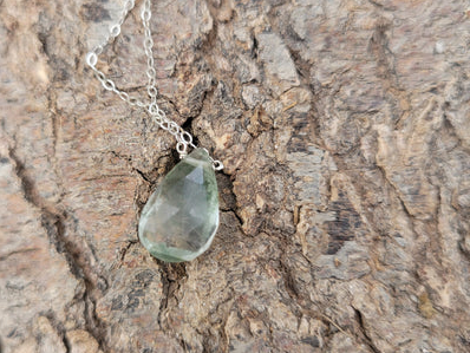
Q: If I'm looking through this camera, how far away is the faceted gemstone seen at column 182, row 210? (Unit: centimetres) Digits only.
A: 9.1
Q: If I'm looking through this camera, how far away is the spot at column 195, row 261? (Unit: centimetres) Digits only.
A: 9.2
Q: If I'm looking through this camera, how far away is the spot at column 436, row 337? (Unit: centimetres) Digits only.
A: 8.3
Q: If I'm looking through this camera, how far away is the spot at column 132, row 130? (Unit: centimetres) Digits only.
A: 9.1
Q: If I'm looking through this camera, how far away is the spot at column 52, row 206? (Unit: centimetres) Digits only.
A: 9.0
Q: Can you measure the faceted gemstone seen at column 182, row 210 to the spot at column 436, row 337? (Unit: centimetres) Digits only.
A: 3.6
